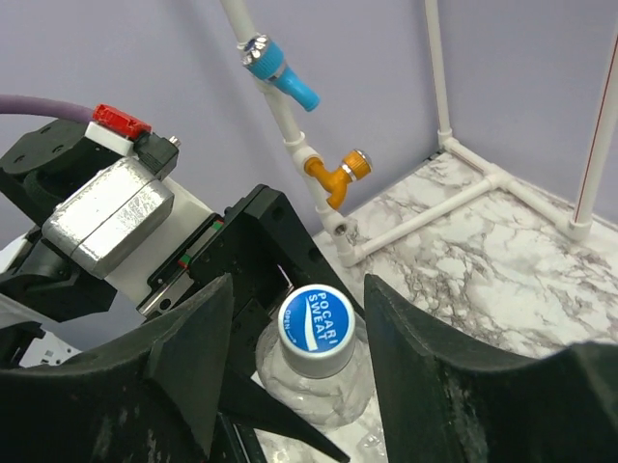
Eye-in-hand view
camera depth of pixel (348, 53) ... 28.1 inches
estimated depth of pixel (89, 36) ... 20.4 inches
sensor-to-pixel (438, 69) distance ... 31.3 inches
proximity winner pixel (276, 35) vs pixel (326, 371) ... Pixel (326, 371)
estimated 3D distance, pixel (348, 53) to pixel (89, 36) ... 16.9 inches
point-to-point distance pixel (276, 35)–pixel (374, 40) ... 8.1 inches
pixel (374, 40) camera depth ... 28.6 inches
pixel (227, 365) distance from lens ... 7.1 inches
